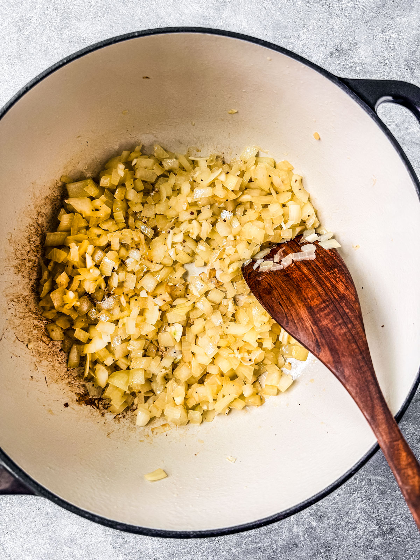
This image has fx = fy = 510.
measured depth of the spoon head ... 25.5 centimetres
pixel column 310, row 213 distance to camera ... 28.0 centimetres
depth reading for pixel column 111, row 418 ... 28.1 centimetres
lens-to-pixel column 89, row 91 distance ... 25.8 centimetres
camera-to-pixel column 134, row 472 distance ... 26.5 centimetres
